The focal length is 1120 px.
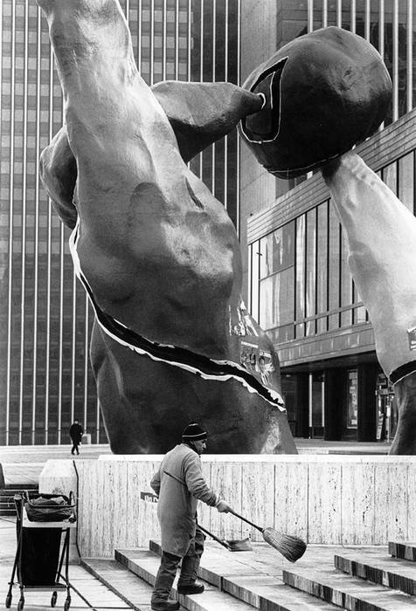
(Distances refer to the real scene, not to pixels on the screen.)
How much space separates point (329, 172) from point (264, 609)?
32.8 ft

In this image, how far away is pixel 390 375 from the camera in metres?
17.2

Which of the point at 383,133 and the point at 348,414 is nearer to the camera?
the point at 383,133

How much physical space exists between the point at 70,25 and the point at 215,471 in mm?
6269

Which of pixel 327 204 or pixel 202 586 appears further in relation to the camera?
pixel 327 204

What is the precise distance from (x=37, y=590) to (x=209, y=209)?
7.29 m

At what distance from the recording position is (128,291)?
1491 centimetres

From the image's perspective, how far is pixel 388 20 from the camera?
4741 centimetres

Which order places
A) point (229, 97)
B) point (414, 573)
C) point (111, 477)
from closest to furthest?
point (414, 573)
point (111, 477)
point (229, 97)

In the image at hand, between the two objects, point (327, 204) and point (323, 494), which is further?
point (327, 204)

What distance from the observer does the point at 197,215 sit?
15.6m

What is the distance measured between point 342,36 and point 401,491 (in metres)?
7.57

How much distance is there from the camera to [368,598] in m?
9.16

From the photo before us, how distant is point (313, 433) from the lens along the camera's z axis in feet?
186

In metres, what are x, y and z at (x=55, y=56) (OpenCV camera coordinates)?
(-2.07, -3.38, 15.17)

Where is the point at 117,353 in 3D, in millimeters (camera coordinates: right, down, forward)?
(-1232, 649, 15242)

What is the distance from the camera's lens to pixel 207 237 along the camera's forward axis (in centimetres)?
1567

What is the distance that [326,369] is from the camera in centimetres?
5409

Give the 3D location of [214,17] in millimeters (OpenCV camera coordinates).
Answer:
(378, -16594, 64500)

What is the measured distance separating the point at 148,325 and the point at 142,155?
7.51ft

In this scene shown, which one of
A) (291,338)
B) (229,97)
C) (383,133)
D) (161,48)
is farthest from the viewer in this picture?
(161,48)

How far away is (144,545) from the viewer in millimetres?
13633

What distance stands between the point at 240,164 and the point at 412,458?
60581 millimetres
